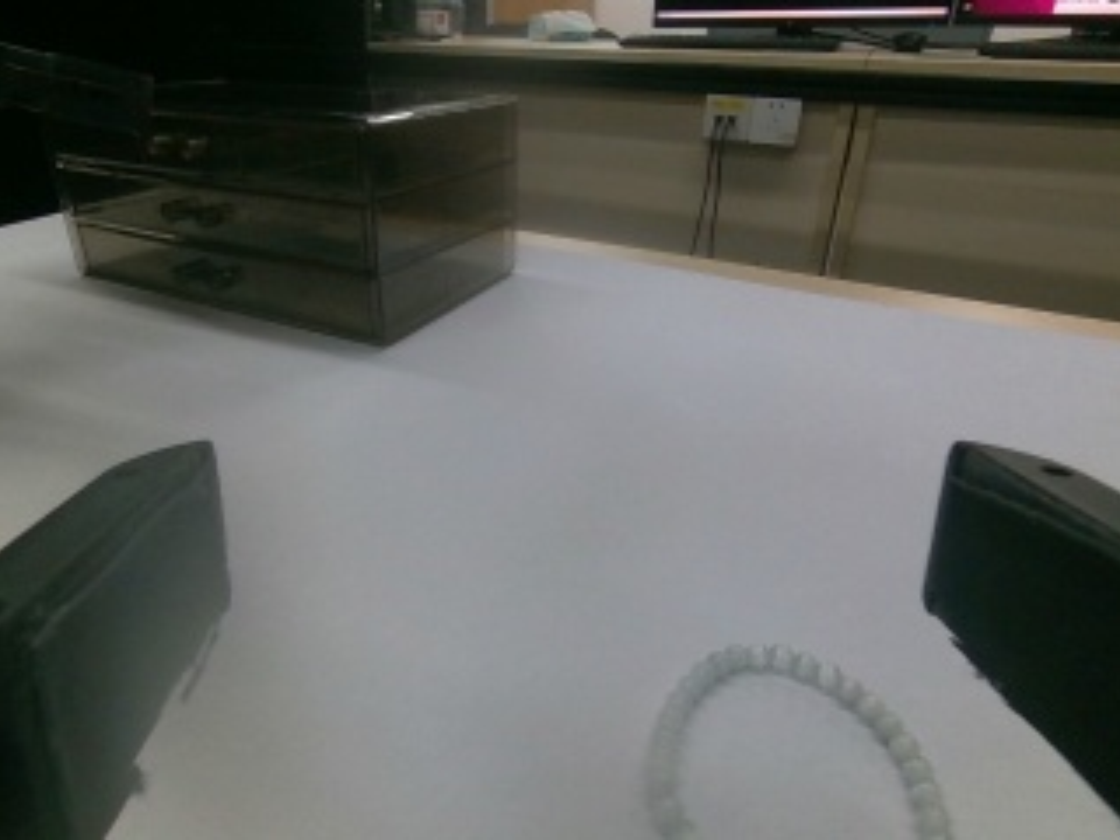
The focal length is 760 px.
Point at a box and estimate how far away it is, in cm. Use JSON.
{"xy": [302, 204], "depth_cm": 35.1}
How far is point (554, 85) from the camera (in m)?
1.548
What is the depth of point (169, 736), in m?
0.171
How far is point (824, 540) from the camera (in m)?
0.234
